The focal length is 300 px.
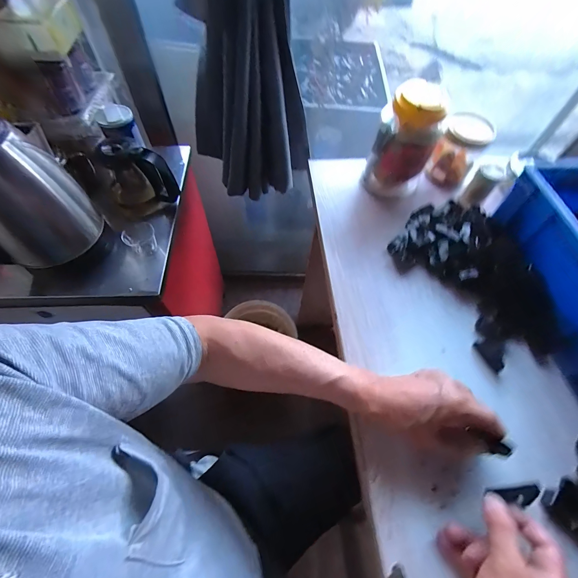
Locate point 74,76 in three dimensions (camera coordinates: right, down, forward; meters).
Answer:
(-0.360, -0.357, 0.495)

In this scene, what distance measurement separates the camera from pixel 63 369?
0.22 m

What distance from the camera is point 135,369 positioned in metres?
0.27

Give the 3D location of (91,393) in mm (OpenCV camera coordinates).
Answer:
(-158, 83, 236)

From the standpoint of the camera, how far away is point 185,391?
2.727ft

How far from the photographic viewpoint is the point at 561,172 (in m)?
0.46

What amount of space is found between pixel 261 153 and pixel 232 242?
0.76 meters

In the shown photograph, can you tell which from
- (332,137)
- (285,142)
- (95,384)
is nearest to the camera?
(95,384)

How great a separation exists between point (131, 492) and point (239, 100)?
2.106 feet

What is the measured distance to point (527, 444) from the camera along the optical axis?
1.190ft

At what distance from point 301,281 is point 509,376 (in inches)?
37.70

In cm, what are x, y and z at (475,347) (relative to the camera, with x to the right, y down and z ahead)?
(26.8, 8.4, 42.5)

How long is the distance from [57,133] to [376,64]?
120.8cm

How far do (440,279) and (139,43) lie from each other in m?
0.85

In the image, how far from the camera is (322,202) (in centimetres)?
57.1

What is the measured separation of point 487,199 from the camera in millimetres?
549

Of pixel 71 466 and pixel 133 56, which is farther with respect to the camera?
pixel 133 56

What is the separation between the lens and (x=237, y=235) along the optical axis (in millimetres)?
1350

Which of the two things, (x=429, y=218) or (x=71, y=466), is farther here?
(x=429, y=218)

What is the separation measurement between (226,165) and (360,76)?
893 millimetres

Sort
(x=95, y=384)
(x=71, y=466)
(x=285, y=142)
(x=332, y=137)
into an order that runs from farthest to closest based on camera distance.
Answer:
(x=332, y=137), (x=285, y=142), (x=95, y=384), (x=71, y=466)

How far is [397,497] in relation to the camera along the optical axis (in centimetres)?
33.5

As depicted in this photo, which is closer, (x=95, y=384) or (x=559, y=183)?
(x=95, y=384)
